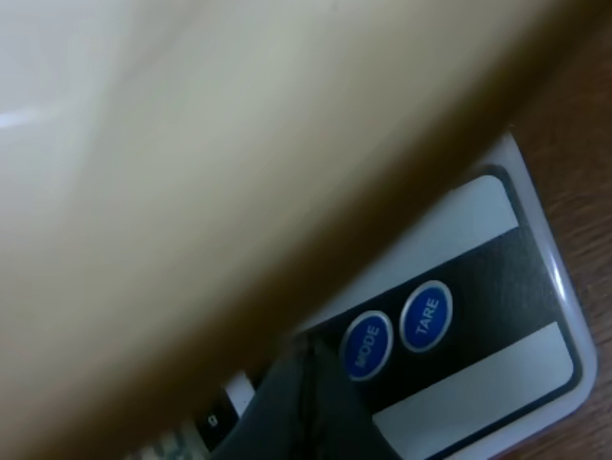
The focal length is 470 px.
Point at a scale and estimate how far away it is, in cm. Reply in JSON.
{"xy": [453, 329], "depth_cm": 10.3}
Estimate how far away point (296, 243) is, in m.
0.119
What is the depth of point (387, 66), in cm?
12.5
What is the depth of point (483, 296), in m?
0.103
